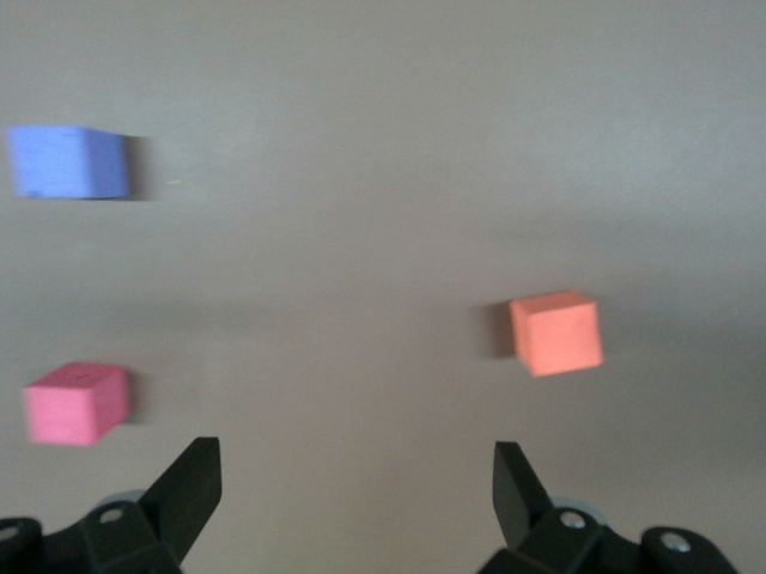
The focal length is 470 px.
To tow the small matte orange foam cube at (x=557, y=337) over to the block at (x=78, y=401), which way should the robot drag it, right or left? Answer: left
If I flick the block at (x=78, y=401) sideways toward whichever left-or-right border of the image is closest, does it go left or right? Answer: left
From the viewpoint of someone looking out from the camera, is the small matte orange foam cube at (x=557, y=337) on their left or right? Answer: right
